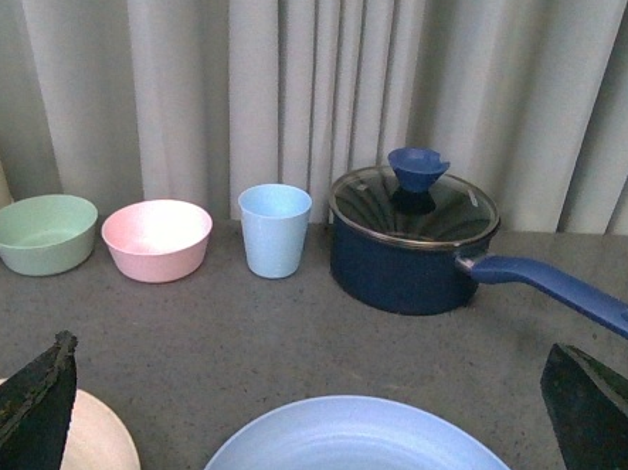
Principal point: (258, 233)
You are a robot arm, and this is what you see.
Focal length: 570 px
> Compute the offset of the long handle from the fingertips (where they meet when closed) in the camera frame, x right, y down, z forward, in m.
[0.248, 0.035, 0.313]
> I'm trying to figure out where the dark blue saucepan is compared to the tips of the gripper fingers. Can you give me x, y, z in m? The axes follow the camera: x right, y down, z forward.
[0.137, -0.028, 0.423]
